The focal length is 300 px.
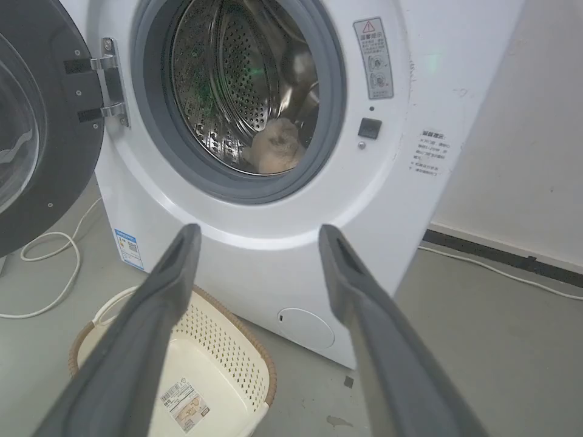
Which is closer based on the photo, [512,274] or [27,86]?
[27,86]

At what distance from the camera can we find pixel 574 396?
2.098 ft

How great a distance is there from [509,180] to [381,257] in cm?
60.5

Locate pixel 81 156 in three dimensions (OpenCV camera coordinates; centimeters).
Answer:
(-34.8, -10.4, 44.7)

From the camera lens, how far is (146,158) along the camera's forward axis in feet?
1.719

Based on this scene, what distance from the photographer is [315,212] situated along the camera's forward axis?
0.452m

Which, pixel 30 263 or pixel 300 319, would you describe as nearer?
pixel 300 319

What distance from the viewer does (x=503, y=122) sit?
761 millimetres

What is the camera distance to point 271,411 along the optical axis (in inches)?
21.09

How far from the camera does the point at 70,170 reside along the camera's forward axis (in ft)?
1.451

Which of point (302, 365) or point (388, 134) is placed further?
point (302, 365)

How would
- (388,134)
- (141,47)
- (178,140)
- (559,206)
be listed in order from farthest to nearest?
(559,206) → (178,140) → (141,47) → (388,134)

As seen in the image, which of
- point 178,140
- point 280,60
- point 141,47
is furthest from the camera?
point 280,60

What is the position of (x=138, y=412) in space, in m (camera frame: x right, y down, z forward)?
(-0.031, 0.040, 0.057)

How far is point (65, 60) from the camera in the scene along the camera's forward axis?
0.375 meters

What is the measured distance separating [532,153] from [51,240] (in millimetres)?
1316

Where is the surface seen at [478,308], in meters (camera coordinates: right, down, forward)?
(0.469, 0.226, 0.804)

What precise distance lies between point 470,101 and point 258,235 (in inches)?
13.49

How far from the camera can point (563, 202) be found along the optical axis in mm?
806

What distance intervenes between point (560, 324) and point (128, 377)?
1.032 m

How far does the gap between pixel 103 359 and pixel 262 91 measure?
0.802 meters

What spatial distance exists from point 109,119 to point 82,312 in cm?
45.1

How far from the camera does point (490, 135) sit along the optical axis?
78.4cm
